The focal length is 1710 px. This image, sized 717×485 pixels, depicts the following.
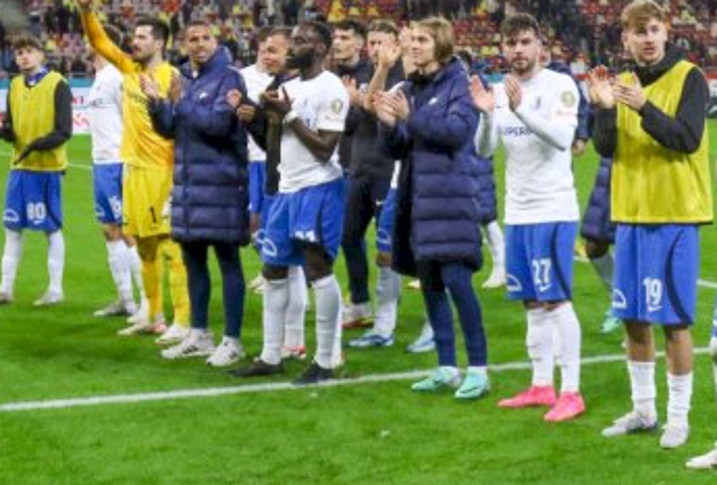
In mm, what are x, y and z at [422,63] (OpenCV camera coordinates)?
(380, -1052, 10063)

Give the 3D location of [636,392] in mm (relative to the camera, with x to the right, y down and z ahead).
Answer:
(1490, 801, 9097)

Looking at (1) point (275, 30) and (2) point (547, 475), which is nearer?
(2) point (547, 475)

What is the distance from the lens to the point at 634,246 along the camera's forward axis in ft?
28.7

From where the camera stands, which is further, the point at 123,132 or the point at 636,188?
the point at 123,132

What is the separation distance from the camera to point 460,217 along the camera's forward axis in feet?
33.2

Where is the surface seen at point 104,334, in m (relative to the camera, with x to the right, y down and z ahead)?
(-1.91, 0.69, 13.02)

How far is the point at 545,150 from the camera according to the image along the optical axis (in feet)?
31.8

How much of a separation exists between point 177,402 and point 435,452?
2116 millimetres

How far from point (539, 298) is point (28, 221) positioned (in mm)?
5930

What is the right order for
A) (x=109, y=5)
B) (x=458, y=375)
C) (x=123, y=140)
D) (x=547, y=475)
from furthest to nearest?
(x=109, y=5), (x=123, y=140), (x=458, y=375), (x=547, y=475)

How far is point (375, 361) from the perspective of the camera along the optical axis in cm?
1180

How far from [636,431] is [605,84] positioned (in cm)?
205

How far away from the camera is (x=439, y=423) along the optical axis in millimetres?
9584

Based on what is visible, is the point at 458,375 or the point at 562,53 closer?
the point at 458,375

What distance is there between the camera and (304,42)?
1086cm

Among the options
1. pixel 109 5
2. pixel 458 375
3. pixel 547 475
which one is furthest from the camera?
pixel 109 5

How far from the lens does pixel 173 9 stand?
4404 cm

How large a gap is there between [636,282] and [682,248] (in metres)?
0.29

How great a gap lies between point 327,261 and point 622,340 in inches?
106

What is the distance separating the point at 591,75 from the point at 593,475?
1951mm

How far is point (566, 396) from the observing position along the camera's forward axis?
9.70 m

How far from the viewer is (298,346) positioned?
39.1ft
